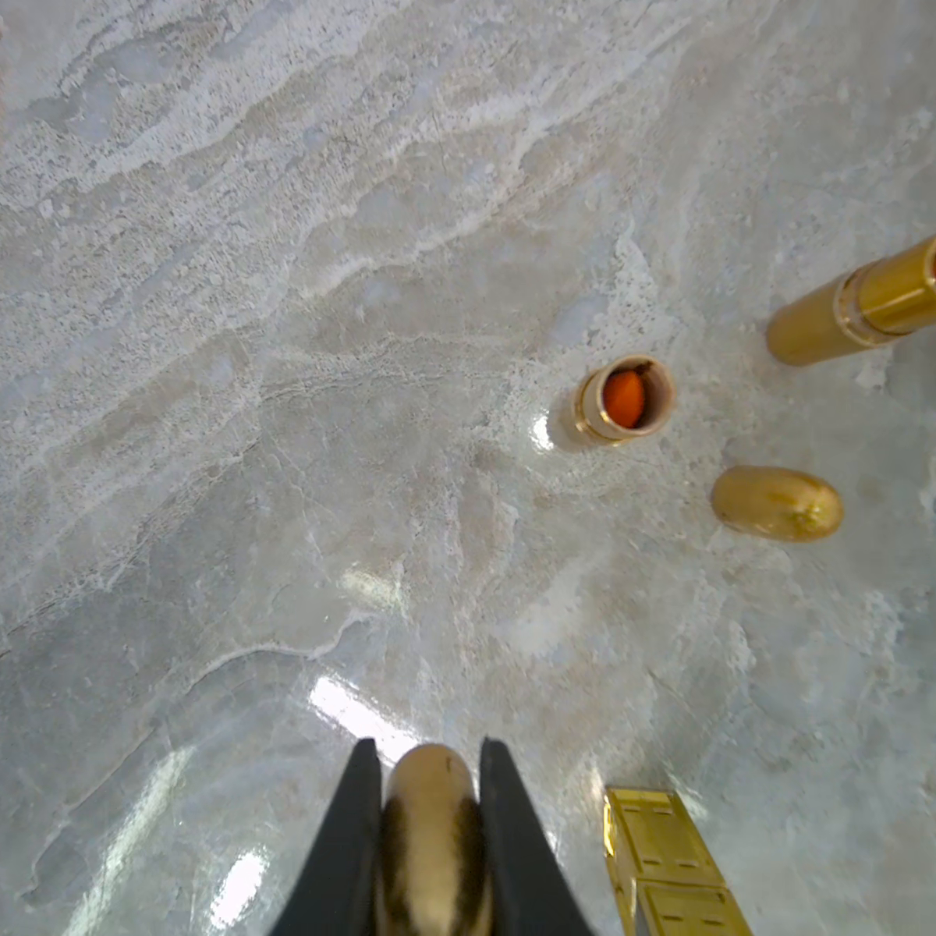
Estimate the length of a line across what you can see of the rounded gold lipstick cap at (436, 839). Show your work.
True size ≈ 1.4 cm
Edge pixels: (381, 839), (483, 839)
Apparent size = 483 - 381 = 102 px
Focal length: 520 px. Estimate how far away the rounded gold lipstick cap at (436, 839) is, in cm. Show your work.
Distance from the camera = focal length * true size / apparent size = 520 * 1.4 / 102 = 7.1 cm
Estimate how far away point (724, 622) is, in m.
0.165
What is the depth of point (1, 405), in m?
0.192
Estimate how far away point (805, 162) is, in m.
0.160
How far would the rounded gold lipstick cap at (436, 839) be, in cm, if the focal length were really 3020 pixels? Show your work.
Distance from the camera = focal length * true size / apparent size = 3020 * 1.4 / 102 = 41.5 cm
